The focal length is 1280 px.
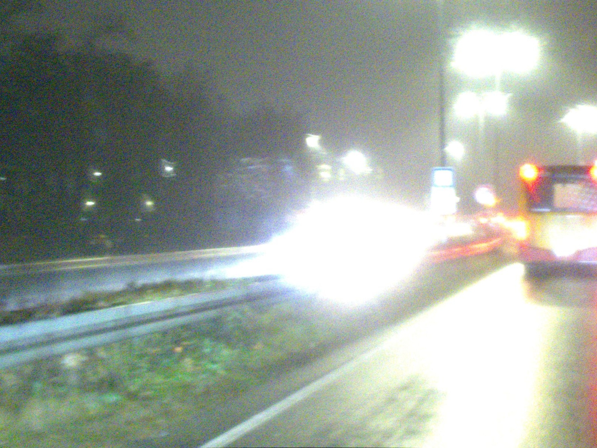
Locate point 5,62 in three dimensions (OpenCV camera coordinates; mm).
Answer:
(-2450, -1338, 10672)

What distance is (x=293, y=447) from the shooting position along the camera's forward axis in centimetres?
846

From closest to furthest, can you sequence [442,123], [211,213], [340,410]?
[340,410] → [442,123] → [211,213]

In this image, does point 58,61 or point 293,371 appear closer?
point 58,61

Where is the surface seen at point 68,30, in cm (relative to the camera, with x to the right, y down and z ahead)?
(-156, -131, 869)

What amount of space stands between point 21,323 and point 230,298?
4.42 metres

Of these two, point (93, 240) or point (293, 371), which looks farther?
point (293, 371)

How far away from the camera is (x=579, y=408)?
10377 mm

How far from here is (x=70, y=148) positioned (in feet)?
28.6

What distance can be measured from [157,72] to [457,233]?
29265 mm

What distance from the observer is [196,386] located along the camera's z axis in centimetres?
1148

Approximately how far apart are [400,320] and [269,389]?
7.69 meters

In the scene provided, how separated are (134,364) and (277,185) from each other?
51.2m

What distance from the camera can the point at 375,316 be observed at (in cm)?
1931

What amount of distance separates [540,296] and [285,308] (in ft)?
59.4

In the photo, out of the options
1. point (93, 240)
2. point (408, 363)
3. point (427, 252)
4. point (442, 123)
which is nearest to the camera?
point (93, 240)

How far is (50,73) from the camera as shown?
28.4ft

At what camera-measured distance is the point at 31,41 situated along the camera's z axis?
8769 millimetres

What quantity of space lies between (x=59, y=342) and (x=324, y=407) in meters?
2.18

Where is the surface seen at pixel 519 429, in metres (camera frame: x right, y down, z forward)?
(1.63, 1.50, 9.40)

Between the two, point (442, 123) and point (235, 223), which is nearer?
point (442, 123)

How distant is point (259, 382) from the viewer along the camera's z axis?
38.4ft

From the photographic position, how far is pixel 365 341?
51.8 ft
